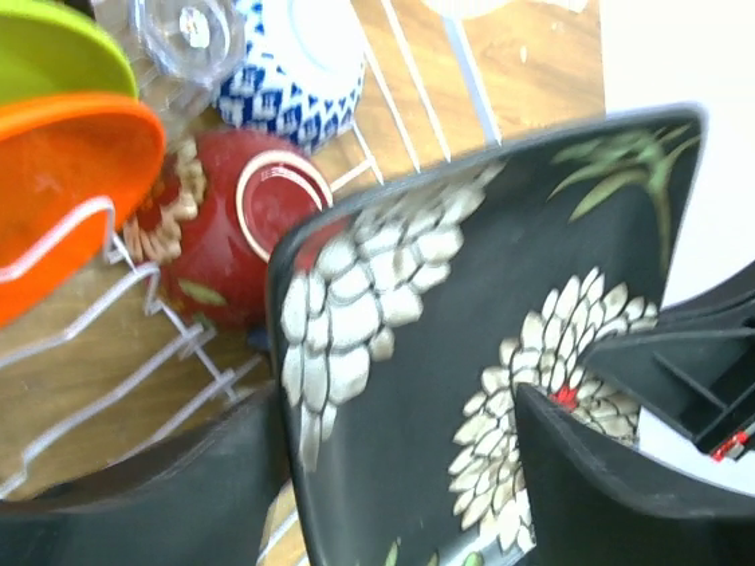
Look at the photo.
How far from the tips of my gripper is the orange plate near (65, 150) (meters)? 0.144 m
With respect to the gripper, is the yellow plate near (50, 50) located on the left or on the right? Left
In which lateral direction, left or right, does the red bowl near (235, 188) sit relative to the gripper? Left
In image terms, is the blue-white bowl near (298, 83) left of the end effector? Yep
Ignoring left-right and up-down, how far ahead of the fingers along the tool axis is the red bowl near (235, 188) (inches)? 4.9 in
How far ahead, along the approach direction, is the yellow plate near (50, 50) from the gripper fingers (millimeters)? 100 mm
